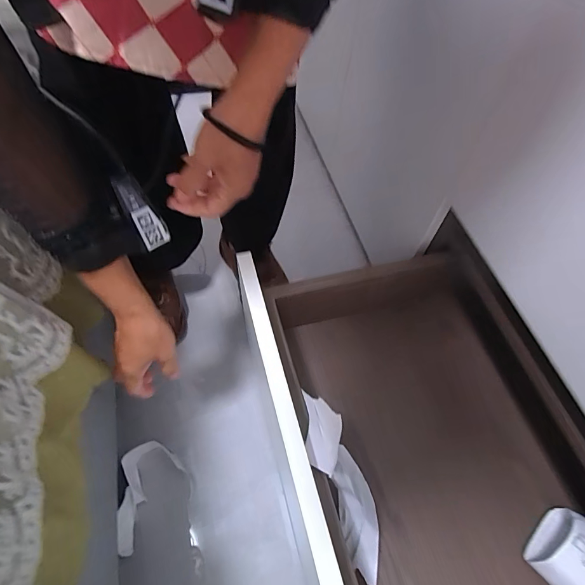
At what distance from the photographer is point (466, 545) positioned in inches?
17.23

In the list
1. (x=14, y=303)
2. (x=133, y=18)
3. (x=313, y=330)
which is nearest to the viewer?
(x=14, y=303)

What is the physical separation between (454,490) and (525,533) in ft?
0.309

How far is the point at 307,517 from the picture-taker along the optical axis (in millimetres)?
317

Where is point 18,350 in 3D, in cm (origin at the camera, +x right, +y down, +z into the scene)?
(-22.4, 4.8, 30.7)

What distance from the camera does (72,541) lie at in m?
0.333

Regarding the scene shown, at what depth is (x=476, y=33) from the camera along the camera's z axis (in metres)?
0.398

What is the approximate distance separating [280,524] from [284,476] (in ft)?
0.212

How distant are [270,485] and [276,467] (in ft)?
0.089

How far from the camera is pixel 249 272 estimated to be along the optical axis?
449 millimetres

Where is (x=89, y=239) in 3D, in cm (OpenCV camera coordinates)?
(-16.6, -4.3, 30.8)

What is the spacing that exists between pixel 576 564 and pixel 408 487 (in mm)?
181

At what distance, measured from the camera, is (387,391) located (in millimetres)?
520

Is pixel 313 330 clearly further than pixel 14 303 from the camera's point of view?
Yes

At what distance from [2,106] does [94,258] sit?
11.8 cm

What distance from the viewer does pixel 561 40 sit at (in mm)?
312

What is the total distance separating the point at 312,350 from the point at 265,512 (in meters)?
0.250

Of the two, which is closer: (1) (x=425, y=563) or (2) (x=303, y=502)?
(2) (x=303, y=502)

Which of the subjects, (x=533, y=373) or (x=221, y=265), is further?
(x=221, y=265)

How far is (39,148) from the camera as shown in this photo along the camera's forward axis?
0.882ft

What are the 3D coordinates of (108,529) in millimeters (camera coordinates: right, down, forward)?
(-228, 296, 459)

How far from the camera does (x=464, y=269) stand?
507mm

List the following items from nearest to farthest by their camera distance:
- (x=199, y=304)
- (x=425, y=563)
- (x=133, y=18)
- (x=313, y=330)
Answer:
(x=133, y=18)
(x=425, y=563)
(x=313, y=330)
(x=199, y=304)
